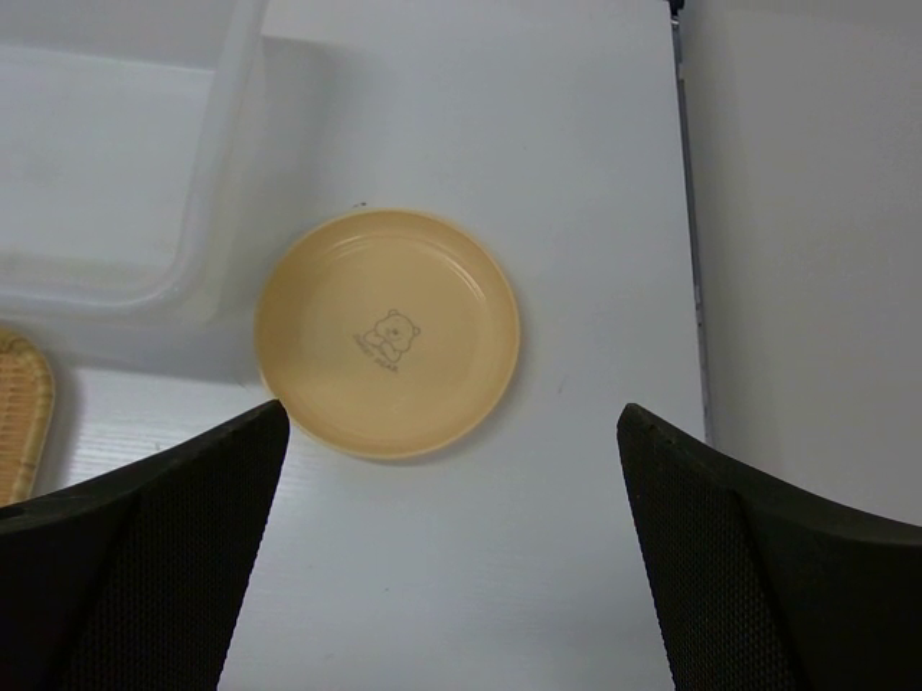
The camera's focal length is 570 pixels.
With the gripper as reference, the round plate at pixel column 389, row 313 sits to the left.
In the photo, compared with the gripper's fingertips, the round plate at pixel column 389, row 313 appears higher.
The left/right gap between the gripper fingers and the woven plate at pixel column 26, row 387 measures 31.1 cm to the left.
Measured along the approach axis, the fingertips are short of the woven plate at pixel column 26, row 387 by 14.6 cm.
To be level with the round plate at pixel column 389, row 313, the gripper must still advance 22.6 cm.
